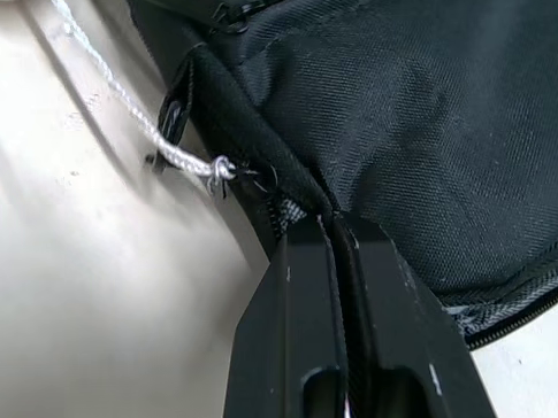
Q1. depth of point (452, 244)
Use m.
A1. 0.101m

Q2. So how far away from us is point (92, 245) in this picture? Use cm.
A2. 10.9cm

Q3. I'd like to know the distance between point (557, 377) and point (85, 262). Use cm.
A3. 14.3cm

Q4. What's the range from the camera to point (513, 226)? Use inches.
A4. 4.3in

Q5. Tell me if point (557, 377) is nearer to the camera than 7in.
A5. yes

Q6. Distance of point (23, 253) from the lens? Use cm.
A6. 10.4cm

